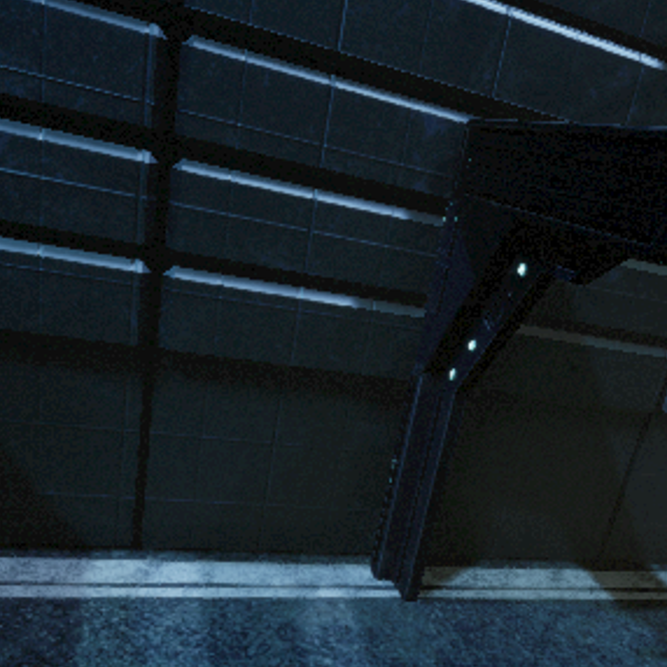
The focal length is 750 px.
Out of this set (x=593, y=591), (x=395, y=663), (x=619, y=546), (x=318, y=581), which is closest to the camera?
(x=395, y=663)

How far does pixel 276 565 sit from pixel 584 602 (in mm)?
3815

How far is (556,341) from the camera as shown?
27.4 ft

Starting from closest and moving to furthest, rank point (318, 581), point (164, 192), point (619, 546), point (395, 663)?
point (395, 663) → point (164, 192) → point (318, 581) → point (619, 546)

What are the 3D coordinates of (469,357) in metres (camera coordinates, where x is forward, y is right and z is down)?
(7.19, 1.33, 0.27)

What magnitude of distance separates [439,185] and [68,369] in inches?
156

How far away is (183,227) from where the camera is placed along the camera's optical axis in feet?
23.9

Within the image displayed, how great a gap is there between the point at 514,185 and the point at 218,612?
15.9 feet

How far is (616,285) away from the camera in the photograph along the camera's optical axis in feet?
27.4

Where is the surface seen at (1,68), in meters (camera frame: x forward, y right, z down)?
(6.76, -2.48, -1.91)

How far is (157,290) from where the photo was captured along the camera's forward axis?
7.79 meters

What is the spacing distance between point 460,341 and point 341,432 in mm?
1800

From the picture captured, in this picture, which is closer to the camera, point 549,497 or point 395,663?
point 395,663

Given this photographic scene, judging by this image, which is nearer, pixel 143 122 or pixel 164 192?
pixel 143 122

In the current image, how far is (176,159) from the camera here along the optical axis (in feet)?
24.1

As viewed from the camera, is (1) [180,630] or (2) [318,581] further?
(2) [318,581]

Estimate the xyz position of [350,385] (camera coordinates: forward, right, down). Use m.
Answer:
(8.20, 0.22, 0.62)

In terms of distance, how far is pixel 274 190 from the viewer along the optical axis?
24.2ft

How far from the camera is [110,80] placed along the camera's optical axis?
692 centimetres

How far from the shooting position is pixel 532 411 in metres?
8.76

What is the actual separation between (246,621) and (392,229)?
4125 millimetres

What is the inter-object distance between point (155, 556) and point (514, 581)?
169 inches

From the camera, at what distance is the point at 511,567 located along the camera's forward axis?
9.12 meters
